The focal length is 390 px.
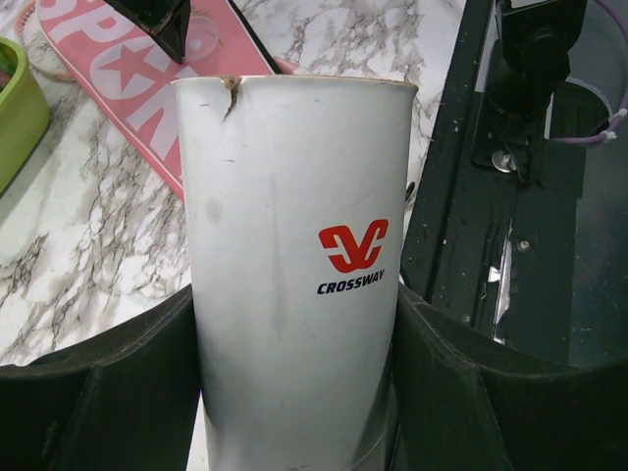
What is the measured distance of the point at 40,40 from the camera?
0.56m

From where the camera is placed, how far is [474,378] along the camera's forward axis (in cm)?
6.3

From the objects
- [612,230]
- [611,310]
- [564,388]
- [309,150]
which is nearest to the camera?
[564,388]

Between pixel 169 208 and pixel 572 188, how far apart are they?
43.0 cm

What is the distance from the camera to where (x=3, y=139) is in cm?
42.1

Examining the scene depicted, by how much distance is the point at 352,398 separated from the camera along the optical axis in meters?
0.10

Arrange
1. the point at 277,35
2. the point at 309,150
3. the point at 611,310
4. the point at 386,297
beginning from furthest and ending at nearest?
1. the point at 277,35
2. the point at 611,310
3. the point at 386,297
4. the point at 309,150

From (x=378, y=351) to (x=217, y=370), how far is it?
0.04m

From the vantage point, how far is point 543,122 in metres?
0.42

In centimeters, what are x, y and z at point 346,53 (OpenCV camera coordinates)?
(4.0, -24.6, 50.5)

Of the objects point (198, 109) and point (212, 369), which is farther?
point (212, 369)

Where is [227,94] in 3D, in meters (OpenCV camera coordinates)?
(-0.018, -0.030, 0.078)

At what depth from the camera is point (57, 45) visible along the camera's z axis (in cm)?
49.7

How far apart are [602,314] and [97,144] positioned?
1.885 ft

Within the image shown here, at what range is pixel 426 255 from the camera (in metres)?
0.38

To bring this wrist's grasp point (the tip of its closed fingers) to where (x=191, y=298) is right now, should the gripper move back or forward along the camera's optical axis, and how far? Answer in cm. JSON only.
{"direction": "back", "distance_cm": 3.0}

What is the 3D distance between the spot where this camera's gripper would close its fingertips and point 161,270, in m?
0.29

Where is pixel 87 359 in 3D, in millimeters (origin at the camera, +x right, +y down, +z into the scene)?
(-45, 23, 74)

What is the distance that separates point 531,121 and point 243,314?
444 mm

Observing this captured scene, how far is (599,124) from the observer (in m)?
0.43

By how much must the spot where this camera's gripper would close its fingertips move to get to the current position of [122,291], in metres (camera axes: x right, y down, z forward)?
(-0.191, 0.034, 0.238)

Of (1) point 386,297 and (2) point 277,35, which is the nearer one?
(1) point 386,297

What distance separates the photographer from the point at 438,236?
39.0cm

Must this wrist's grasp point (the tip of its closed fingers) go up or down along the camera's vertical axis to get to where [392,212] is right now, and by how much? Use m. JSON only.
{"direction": "up", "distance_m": 0.026}

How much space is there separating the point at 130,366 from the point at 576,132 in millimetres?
500

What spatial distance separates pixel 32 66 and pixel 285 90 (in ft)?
2.12

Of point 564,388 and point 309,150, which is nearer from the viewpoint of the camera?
point 564,388
